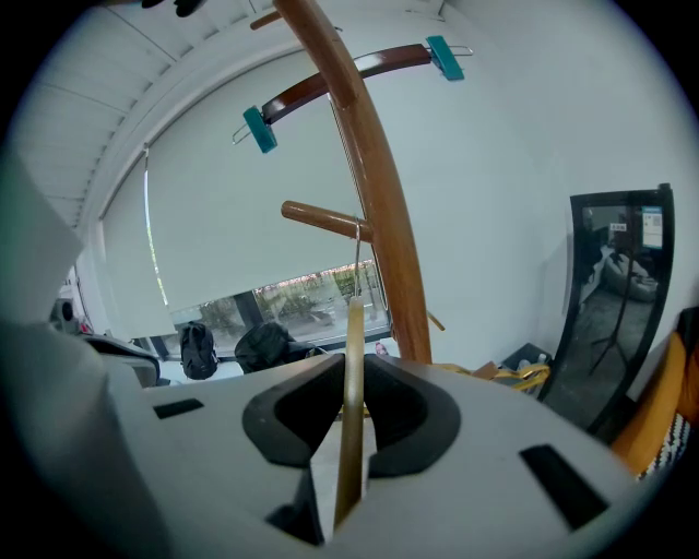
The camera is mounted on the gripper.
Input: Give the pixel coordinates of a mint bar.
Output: I can't answer that: there isn't a mint bar in the photo.
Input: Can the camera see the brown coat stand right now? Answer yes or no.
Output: yes
